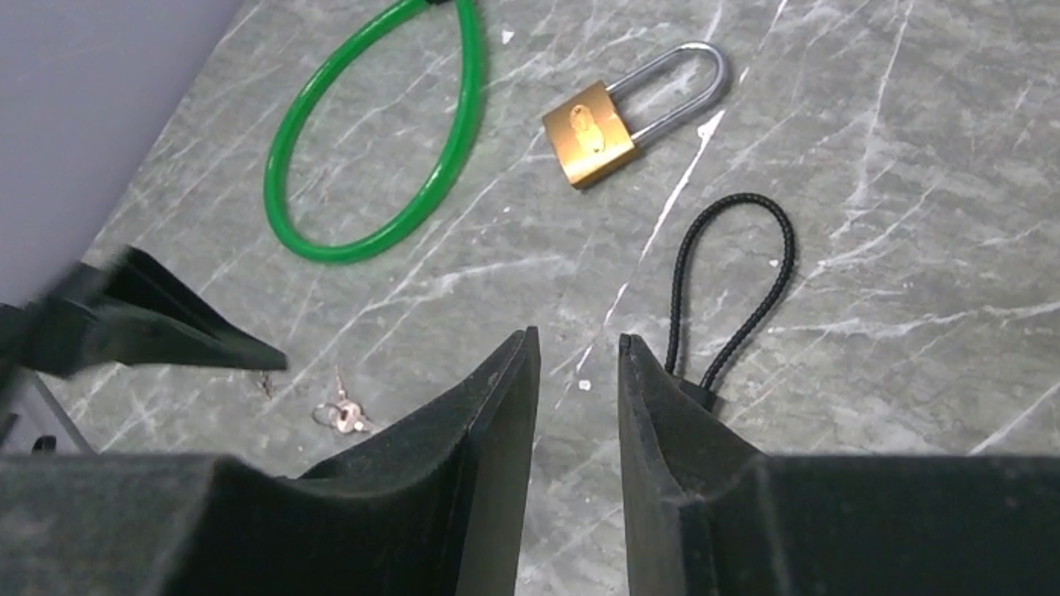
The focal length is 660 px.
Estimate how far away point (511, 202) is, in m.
0.426
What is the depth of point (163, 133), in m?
0.616
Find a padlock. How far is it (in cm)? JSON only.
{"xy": [595, 143], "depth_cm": 39.5}
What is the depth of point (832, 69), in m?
0.365
